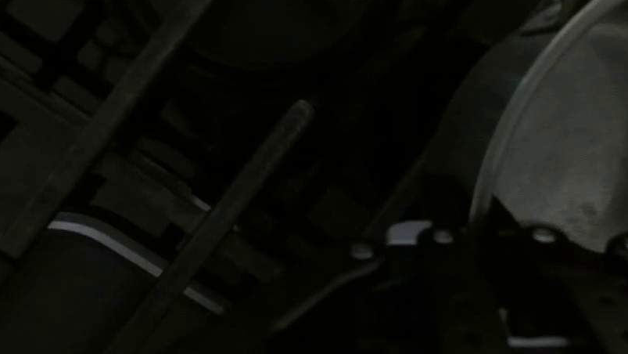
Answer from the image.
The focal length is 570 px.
Question: The pot at pixel <619, 118> is how far from the camera?
A: 20.9 centimetres
B: 13.7 centimetres
C: 9.0 centimetres
D: 31.8 centimetres
Answer: A

Question: Tell me the distance from the camera to point <404, 237>.
A: 6.2 centimetres
B: 13.4 centimetres
Answer: B

Question: is point <627, 254> more distant from the lens than point <536, 208>
A: Yes
B: No
Answer: B

